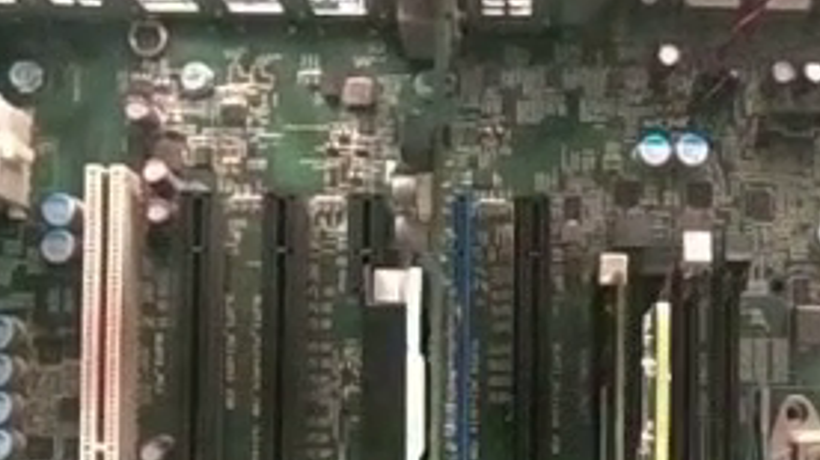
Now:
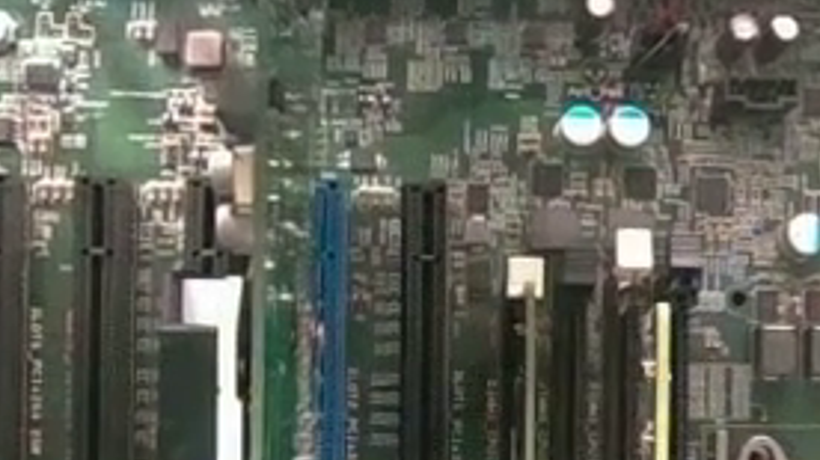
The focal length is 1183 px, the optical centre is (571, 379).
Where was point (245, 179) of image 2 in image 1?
[426, 197]
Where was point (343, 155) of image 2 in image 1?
[466, 175]
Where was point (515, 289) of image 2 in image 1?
[606, 278]
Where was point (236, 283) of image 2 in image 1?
[416, 271]
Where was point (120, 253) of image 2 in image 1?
[298, 252]
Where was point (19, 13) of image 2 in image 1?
[215, 65]
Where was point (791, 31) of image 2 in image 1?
out of view
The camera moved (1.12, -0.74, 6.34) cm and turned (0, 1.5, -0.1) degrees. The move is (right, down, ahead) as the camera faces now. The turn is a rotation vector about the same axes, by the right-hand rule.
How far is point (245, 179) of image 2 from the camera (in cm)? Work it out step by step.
Match in image 1: (426, 197)
Lens distortion: small
Without the rotation = (426, 197) rotated by (0, -1.5, 0.1) degrees = (395, 196)
Parallax in x = 395 - 245 = 150 px
Pixels from centre = 395 - 571 = -176 px
Depth = (focal length · move right - pixels from centre · move ahead) / parallax = (1183 · 1.12 - (-176) · 6.34) / 150 = (1324.96 - (-1115.84)) / 150 = 2440.8 / 150 = 16.3 cm
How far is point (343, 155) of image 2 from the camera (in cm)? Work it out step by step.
Match in image 1: (466, 175)
Lens distortion: small
Without the rotation = (466, 175) rotated by (0, -1.5, 0.1) degrees = (435, 174)
Parallax in x = 435 - 343 = 92 px
Pixels from centre = 435 - 571 = -136 px
Depth = (focal length · move right - pixels from centre · move ahead) / parallax = (1183 · 1.12 - (-136) · 6.34) / 92 = (1324.96 - (-862.24)) / 92 = 2187.2 / 92 = 23.8 cm
